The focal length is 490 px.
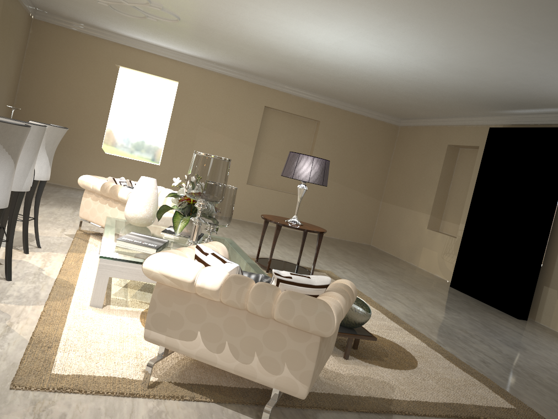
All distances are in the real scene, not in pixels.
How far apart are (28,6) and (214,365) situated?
614 centimetres

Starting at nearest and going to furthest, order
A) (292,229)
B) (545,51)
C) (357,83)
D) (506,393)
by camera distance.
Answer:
(506,393), (545,51), (357,83), (292,229)

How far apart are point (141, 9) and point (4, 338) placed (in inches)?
166

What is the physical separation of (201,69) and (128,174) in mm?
2009

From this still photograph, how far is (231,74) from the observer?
7739 millimetres

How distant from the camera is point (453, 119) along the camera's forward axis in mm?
7382

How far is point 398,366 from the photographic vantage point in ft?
9.80

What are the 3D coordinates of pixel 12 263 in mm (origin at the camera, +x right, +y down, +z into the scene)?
(-1751, 351, 3232)

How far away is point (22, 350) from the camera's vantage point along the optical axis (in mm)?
2124

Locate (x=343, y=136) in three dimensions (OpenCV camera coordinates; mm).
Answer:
(1140, -1282, 8540)

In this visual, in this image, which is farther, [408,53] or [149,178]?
[408,53]

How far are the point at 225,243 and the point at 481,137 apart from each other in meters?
3.91

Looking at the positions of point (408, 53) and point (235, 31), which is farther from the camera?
point (235, 31)

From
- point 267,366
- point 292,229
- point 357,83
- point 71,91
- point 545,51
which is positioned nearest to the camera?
point 267,366

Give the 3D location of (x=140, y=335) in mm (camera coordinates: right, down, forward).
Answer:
(-709, 646, 2540)

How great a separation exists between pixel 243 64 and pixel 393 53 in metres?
2.93

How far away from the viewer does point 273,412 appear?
212cm

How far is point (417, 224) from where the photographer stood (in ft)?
25.7

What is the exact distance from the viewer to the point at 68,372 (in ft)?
6.65

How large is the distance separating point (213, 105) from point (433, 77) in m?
3.70

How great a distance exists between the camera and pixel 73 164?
7.26 m

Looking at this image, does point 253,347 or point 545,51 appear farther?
point 545,51

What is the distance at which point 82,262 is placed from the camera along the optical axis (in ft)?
11.7
